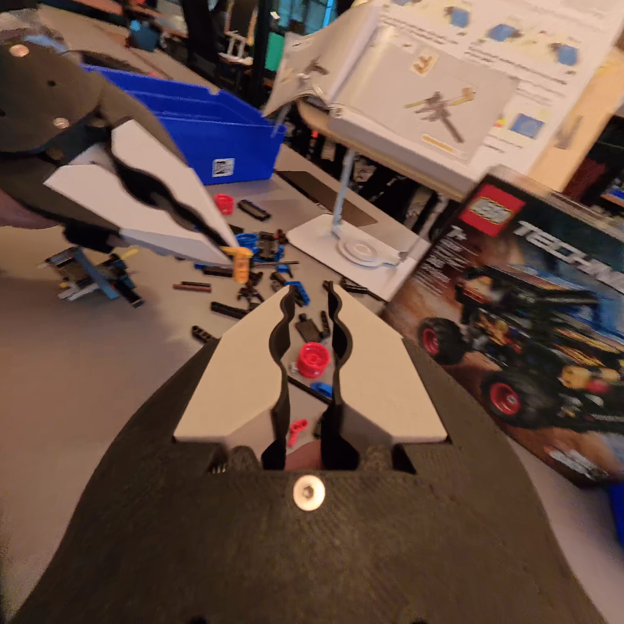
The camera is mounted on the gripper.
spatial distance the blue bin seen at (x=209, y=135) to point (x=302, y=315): 336 millimeters
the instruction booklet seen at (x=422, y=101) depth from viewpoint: 313 millimeters
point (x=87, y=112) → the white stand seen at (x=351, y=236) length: 390 millimeters
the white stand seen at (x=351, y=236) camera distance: 482 millimeters
